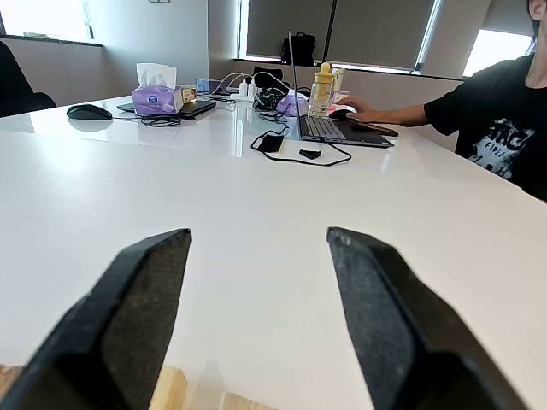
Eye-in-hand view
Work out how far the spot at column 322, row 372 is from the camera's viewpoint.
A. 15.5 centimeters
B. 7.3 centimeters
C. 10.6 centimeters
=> A
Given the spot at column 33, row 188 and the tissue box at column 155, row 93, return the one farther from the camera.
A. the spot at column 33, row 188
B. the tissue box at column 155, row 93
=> B
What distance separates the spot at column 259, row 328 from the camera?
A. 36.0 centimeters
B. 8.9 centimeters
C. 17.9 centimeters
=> C
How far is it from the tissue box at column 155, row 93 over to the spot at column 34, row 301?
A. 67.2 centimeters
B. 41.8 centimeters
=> A
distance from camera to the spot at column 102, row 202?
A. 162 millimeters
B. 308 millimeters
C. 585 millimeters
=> B
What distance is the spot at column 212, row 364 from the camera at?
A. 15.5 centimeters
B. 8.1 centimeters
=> A
